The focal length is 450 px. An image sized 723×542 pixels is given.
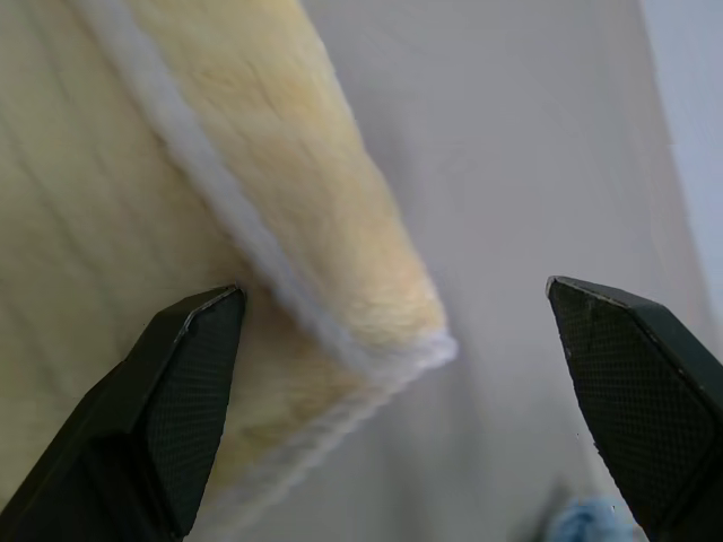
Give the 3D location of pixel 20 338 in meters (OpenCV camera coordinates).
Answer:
(-0.057, 0.011, 0.074)

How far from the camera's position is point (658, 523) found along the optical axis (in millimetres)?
66

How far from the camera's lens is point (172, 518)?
2.52 inches

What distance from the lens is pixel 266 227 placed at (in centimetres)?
10.0

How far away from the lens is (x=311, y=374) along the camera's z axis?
0.103 m

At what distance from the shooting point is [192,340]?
7.0cm

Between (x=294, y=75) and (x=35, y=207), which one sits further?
(x=294, y=75)

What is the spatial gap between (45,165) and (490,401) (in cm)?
15.8

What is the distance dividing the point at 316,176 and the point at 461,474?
11.6 centimetres

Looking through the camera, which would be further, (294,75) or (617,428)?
(294,75)

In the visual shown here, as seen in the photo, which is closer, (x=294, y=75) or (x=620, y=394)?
(x=620, y=394)

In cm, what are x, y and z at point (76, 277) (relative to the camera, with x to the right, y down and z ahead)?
(-5.2, 0.1, 8.1)

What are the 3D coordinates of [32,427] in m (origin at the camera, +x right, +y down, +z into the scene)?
(-0.055, 0.026, 0.074)

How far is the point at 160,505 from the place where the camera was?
6.2 centimetres

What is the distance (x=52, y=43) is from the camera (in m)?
0.084

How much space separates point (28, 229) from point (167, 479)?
50 mm

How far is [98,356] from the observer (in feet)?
0.267

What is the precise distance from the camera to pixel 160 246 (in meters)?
0.090

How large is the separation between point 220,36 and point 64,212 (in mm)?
52

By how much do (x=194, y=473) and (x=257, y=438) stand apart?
2.3 centimetres

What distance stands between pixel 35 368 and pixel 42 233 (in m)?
0.024
